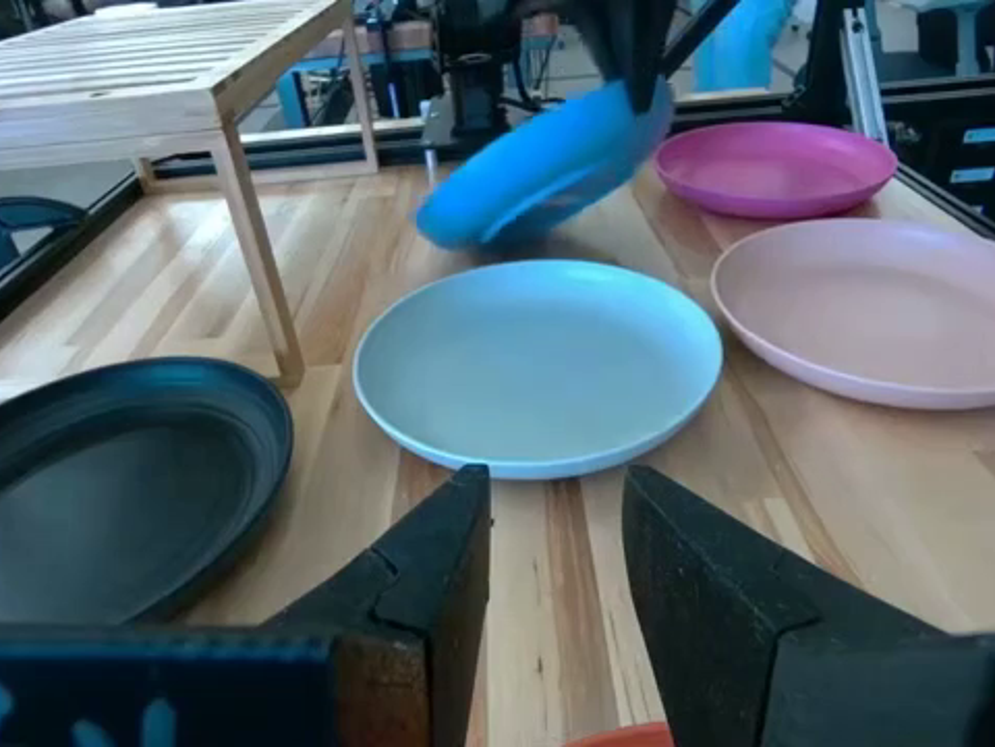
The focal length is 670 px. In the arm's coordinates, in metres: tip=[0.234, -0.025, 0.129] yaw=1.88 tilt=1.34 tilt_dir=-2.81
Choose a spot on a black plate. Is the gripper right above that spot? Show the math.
Black plate: pixel (46, 488)
Spot straight below the gripper: below the picture
Offset right in the picture: about -0.253 m
Offset up in the picture: about 0.167 m
Picture right, in the arm's axes = (cos(yaw), sin(yaw)) = (cos(1.88), sin(1.88)) = (-0.304, 0.953)
Picture up, in the arm's axes = (-sin(yaw), cos(yaw)) = (-0.953, -0.304)
Move = offset right * picture right + offset up * picture up = -0.253 * (-0.304, 0.953) + 0.167 * (-0.953, -0.304) = (-0.082, -0.292) m
Target = tip + move = (0.234, -0.025) + (-0.082, -0.292) = (0.152, -0.317) m
Length of the move = sqrt((-0.082)^2 + (-0.292)^2) = 0.303 m
Lined up (within 0.02 m)? 0.303 >= 0.02, so no
